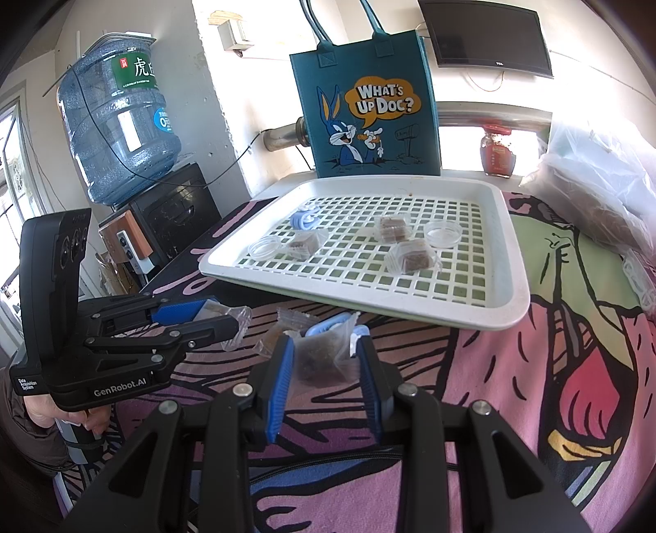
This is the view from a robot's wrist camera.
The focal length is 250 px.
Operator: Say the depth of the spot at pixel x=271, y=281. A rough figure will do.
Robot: approx. 20 centimetres
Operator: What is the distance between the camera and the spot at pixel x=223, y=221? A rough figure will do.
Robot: approx. 46 centimetres
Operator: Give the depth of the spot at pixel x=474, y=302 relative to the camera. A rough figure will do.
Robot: approx. 16 centimetres
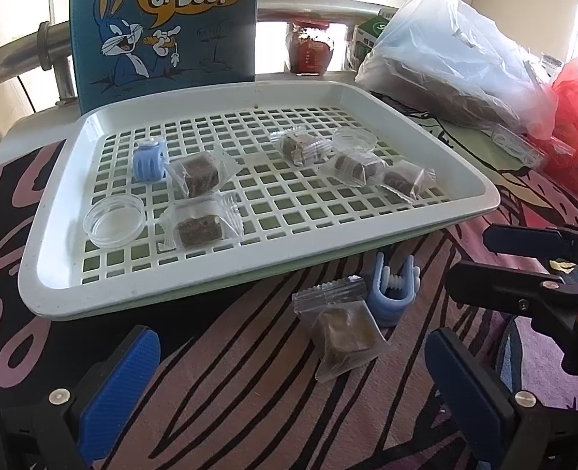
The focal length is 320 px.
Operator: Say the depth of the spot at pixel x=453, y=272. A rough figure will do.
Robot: approx. 12 centimetres
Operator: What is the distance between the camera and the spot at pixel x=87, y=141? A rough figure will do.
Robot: approx. 24 centimetres
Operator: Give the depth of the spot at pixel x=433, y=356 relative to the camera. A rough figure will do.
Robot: approx. 10 centimetres
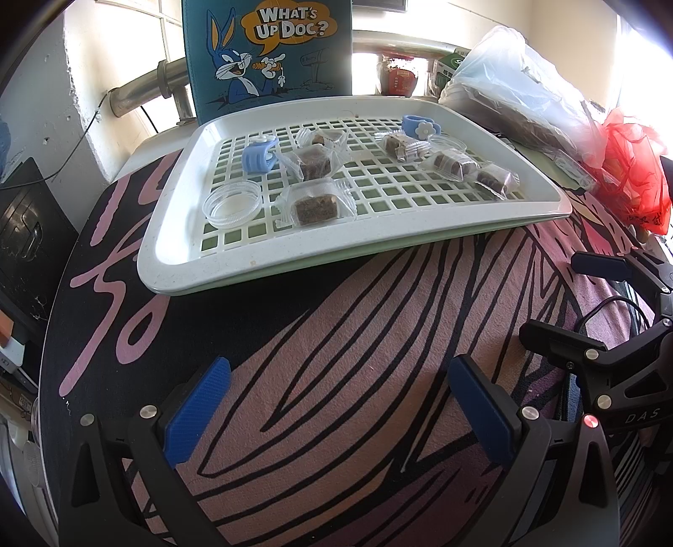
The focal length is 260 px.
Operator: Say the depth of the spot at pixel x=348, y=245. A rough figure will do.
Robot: approx. 11 centimetres
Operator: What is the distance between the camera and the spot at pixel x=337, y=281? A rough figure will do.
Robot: approx. 14 centimetres
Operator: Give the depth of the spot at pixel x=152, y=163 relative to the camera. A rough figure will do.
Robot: approx. 24 centimetres
